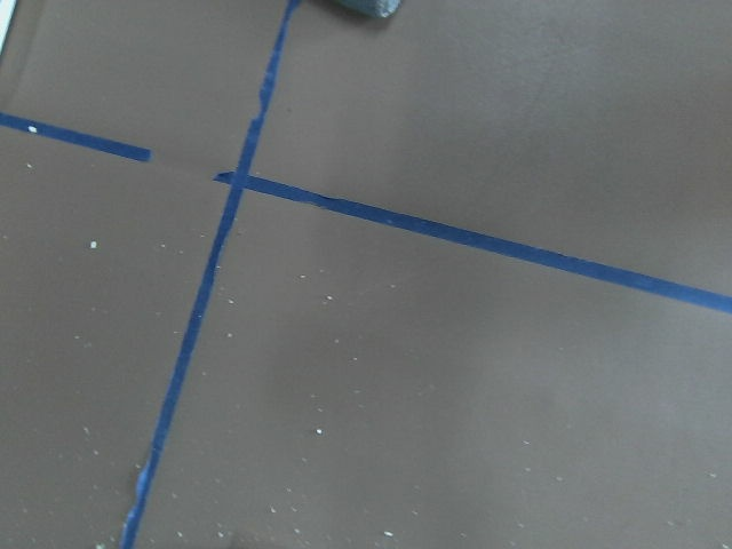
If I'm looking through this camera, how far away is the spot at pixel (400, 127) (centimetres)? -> Roughly 36.6 centimetres
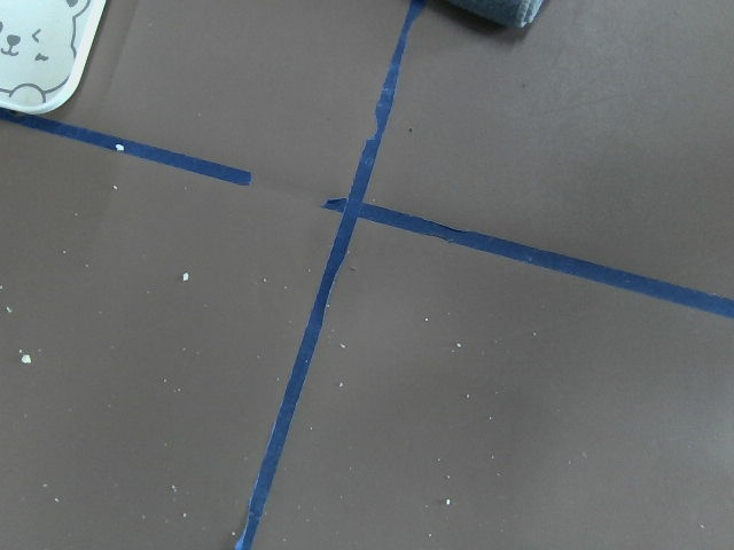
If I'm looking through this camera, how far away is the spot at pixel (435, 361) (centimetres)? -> Roughly 31.9 centimetres
